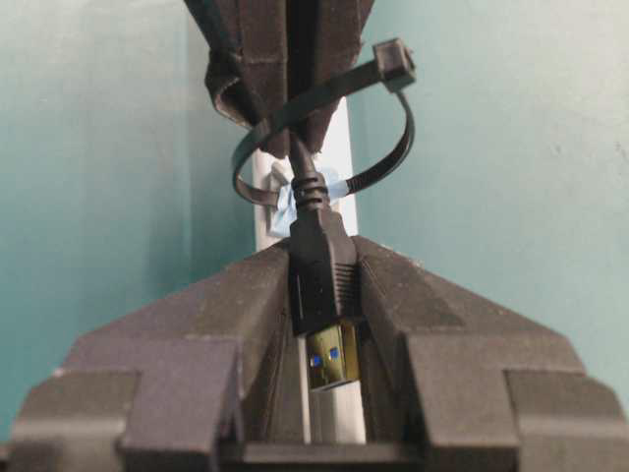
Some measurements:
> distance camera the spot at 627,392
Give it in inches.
7.9 inches.
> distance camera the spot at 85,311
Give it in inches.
7.7 inches.
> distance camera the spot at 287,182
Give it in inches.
7.0 inches.
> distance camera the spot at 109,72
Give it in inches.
8.6 inches.
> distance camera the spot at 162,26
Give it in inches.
8.9 inches.
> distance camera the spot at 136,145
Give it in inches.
8.4 inches.
